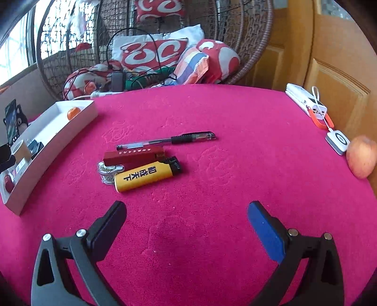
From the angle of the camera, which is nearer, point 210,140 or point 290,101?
point 210,140

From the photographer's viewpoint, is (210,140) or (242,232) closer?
(242,232)

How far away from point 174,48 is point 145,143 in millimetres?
708

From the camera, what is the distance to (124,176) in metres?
0.153

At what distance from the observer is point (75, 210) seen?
0.135 metres

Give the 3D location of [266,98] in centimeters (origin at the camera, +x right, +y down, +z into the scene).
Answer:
(20.7, -15.7, 31.4)

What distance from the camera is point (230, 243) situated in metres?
0.113

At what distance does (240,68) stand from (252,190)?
1.264 ft

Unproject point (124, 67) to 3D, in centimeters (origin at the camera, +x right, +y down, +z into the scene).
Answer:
(-34.0, -48.9, 61.4)

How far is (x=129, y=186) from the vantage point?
0.150 meters

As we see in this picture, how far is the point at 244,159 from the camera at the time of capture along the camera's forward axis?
18.1cm

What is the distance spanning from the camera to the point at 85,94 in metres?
0.395

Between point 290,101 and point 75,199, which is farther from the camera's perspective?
point 290,101

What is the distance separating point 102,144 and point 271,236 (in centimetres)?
25.1

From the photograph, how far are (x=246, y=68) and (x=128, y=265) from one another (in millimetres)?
500

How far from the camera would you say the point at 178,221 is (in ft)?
0.431

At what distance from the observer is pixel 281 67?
40.0cm

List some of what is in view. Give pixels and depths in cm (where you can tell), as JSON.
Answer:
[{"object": "pen", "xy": [164, 140], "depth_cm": 20.3}, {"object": "tray", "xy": [54, 138]}, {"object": "yellow lighter", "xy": [144, 175], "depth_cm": 15.4}, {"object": "pale red apple", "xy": [361, 156]}, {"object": "red lighter", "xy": [133, 157], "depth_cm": 17.0}]
